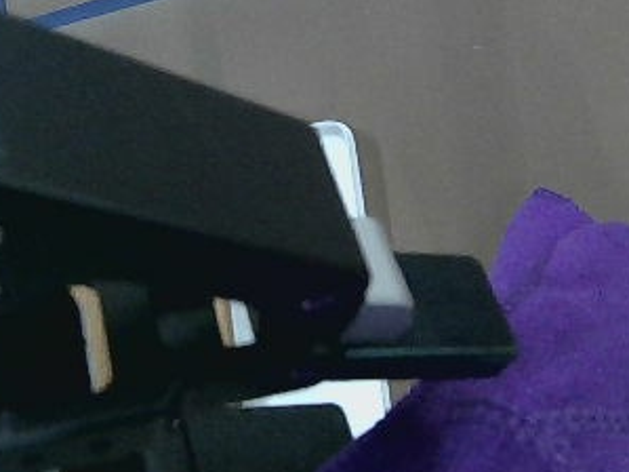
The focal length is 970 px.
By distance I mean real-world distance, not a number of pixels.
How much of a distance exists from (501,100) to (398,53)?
0.188 feet

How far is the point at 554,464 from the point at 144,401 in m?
0.085

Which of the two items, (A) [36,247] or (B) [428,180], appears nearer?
(A) [36,247]

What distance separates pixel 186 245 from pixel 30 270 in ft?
0.057

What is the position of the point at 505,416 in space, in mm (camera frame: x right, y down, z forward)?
(37, 34, 190)

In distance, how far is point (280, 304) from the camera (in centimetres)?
12.8

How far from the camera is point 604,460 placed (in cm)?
19.5

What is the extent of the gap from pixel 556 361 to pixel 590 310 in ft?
0.080

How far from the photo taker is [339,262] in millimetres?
128

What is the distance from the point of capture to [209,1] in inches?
20.54

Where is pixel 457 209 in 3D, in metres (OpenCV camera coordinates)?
(0.068, -0.013, 0.464)

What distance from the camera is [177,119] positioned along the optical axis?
0.121 m

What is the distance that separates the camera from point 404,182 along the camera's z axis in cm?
47.6

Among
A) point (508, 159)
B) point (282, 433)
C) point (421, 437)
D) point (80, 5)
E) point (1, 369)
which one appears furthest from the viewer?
point (80, 5)

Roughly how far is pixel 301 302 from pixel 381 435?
0.219ft

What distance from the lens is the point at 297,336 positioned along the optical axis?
136 millimetres

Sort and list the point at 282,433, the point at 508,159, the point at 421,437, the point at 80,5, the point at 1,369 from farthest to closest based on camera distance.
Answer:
the point at 80,5
the point at 508,159
the point at 282,433
the point at 421,437
the point at 1,369

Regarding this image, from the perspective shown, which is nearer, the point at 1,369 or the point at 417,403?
the point at 1,369

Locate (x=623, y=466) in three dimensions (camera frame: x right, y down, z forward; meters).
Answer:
(0.062, 0.046, 0.199)

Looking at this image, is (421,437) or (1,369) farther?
(421,437)

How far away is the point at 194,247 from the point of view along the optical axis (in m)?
0.113

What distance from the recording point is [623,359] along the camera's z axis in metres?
0.223
